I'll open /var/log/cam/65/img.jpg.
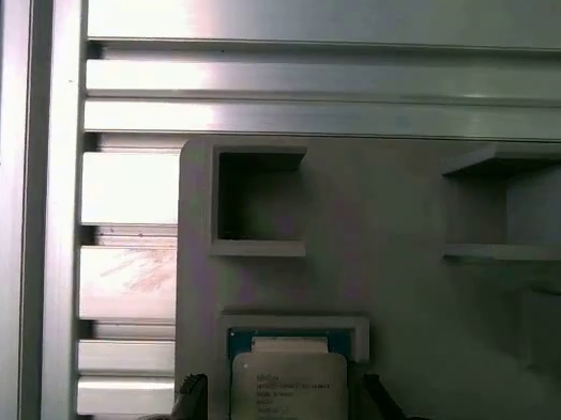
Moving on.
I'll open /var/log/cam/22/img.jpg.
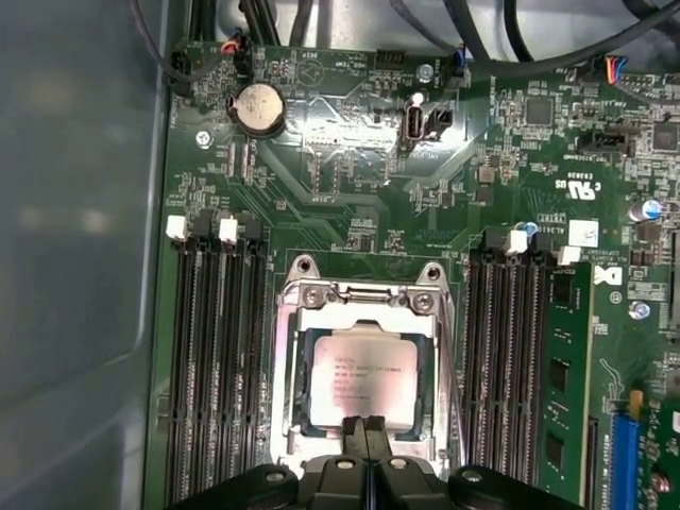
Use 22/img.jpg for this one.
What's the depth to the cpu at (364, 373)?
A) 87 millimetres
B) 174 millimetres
B
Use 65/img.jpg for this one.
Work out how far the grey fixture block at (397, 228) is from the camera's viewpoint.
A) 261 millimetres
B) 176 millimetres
B
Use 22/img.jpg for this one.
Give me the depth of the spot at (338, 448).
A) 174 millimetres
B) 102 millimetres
A
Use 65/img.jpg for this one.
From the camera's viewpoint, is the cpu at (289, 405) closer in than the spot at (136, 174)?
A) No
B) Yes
B
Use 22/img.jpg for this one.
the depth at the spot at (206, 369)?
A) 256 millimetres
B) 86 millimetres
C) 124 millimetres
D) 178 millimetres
D
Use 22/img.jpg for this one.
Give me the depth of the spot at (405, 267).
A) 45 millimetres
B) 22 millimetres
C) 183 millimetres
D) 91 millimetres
C
